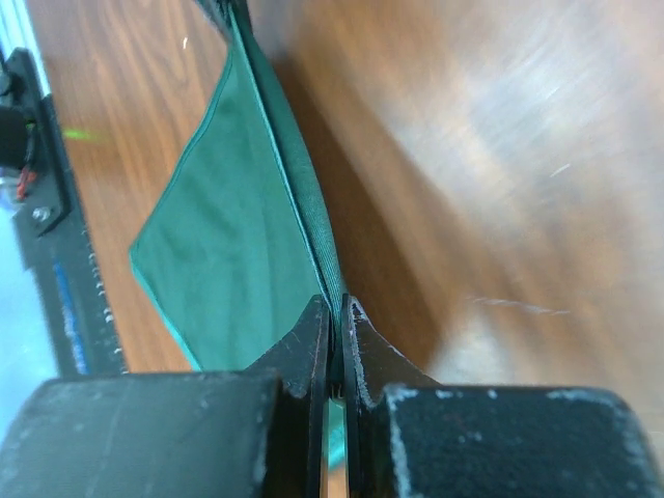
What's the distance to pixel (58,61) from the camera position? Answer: Pixel (58,61) sits about 41.6 centimetres away.
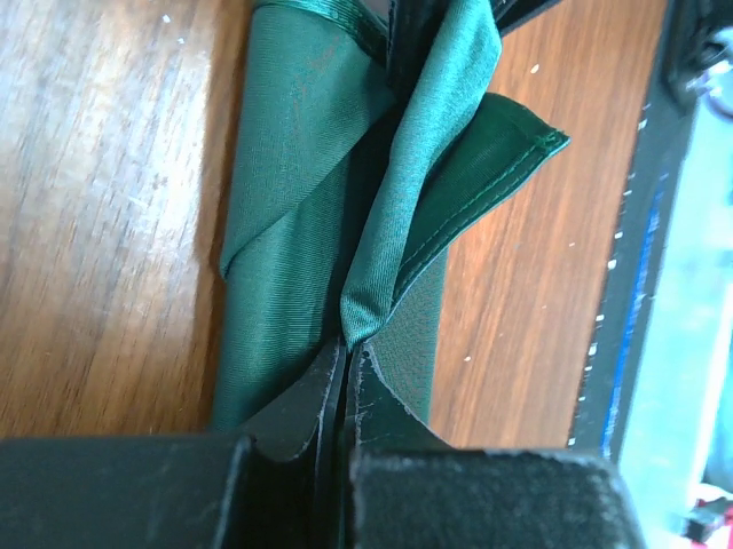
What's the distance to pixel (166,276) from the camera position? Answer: Pixel (166,276) sits about 11.4 centimetres away.
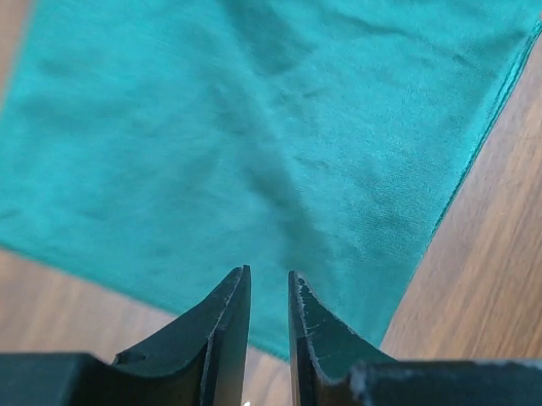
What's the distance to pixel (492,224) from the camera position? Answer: Pixel (492,224) sits about 22.1 centimetres away.
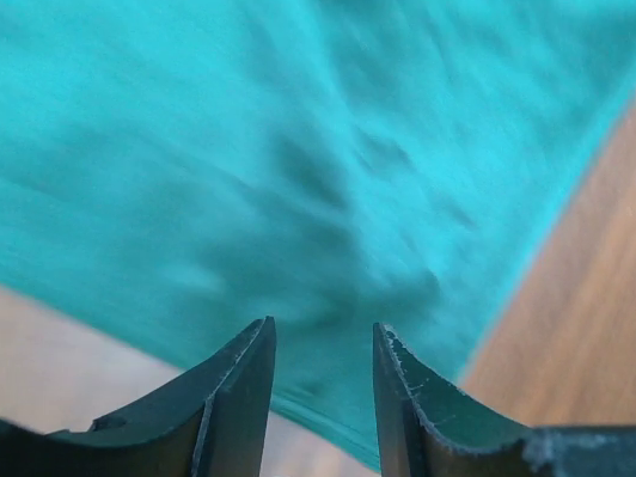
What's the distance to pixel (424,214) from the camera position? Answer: Pixel (424,214) sits about 18.8 centimetres away.
